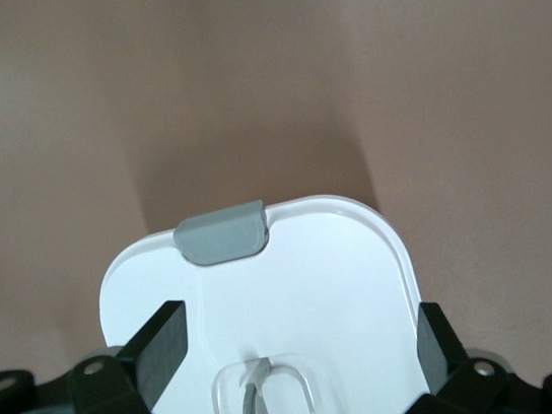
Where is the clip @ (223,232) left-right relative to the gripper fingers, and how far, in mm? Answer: left 59
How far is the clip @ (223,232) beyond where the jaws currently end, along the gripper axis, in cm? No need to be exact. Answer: 10
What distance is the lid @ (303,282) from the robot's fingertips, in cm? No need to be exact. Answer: 10
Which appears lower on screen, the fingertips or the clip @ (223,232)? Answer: the fingertips
